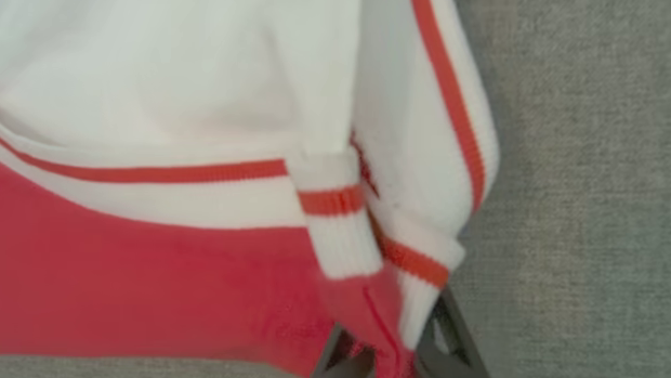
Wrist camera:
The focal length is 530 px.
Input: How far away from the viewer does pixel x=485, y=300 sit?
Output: 12.5 cm
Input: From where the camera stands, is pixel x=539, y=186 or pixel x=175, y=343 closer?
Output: pixel x=539, y=186
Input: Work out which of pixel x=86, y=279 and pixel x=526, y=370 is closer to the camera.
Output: pixel x=526, y=370
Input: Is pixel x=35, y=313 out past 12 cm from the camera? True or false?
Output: true
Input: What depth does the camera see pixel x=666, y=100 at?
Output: 11.2 cm
